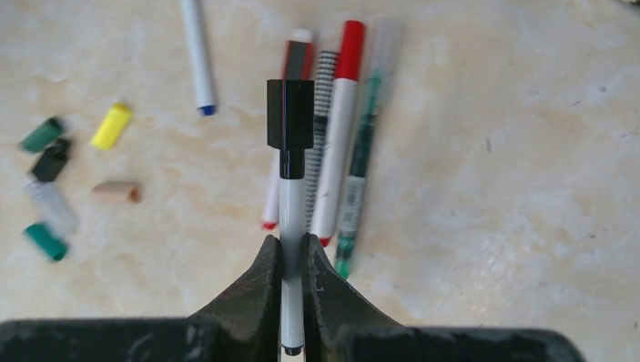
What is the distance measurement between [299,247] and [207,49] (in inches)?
6.22

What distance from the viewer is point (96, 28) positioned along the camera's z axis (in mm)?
251

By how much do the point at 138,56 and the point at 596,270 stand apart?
285 millimetres

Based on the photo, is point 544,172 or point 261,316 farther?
point 544,172

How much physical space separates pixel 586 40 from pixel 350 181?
13.2cm

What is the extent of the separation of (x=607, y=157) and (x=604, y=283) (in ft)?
0.204

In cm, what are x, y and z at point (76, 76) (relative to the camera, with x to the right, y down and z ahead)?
(-16.4, -7.0, 25.7)

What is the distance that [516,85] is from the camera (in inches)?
7.89

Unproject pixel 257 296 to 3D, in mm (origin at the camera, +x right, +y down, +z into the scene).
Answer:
(-14, 26, 86)

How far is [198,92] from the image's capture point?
229mm

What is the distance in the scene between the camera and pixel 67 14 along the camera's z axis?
0.255m

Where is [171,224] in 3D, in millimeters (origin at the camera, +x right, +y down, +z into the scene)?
(-96, 28, 249)

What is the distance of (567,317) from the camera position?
7.96 inches

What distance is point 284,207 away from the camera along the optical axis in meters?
0.137

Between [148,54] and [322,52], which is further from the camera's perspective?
[148,54]

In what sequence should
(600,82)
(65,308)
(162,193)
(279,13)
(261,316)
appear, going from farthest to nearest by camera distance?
1. (65,308)
2. (162,193)
3. (279,13)
4. (600,82)
5. (261,316)

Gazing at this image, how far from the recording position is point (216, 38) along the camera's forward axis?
23.4 cm

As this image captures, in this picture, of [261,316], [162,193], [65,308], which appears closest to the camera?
[261,316]

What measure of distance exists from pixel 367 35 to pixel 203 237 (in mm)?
154

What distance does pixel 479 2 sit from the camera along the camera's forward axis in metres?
0.202

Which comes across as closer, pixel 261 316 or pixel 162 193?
pixel 261 316

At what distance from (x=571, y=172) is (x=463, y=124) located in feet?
0.186

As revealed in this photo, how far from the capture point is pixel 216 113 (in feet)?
0.776
